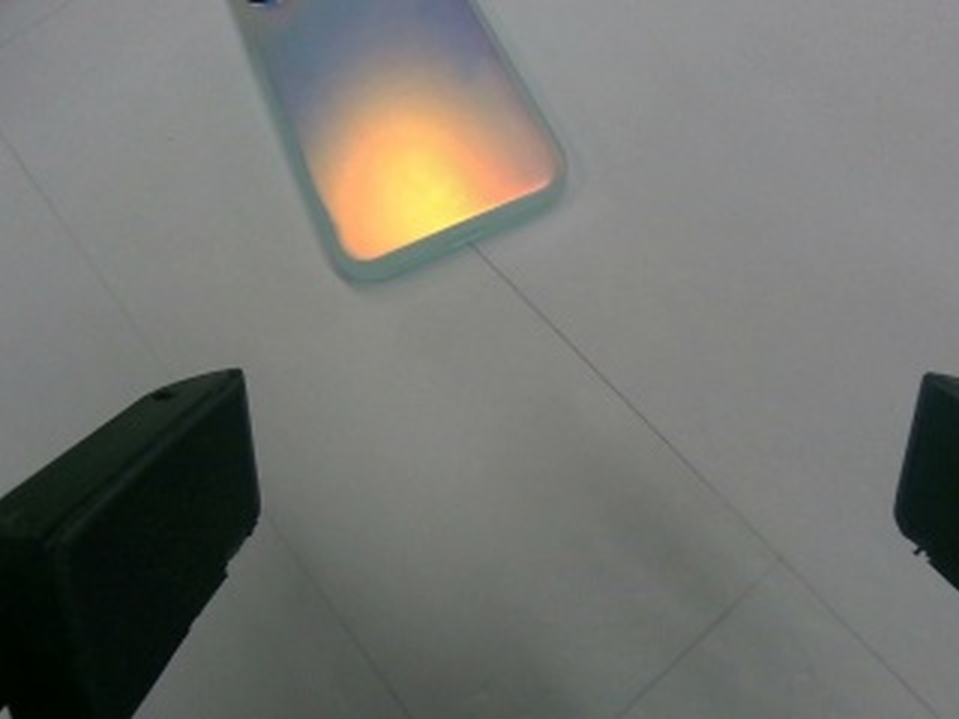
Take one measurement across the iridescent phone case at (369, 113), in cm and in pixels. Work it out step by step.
True span ≈ 7.7 cm
Edges: (289, 147), (505, 58)
Apparent span = √((505 - 289)² + (147 - 58)²) = 234 px
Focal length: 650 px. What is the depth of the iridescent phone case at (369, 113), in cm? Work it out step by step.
Depth = focal length · true span / apparent span = 650 · 7.7 / 234 = 21.4 cm
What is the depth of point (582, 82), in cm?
21.2
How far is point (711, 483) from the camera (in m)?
0.167
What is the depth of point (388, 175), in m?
0.204
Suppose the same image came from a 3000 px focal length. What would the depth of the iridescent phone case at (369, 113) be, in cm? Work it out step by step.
Depth = focal length · true span / apparent span = 3000 · 7.7 / 234 = 98.7 cm
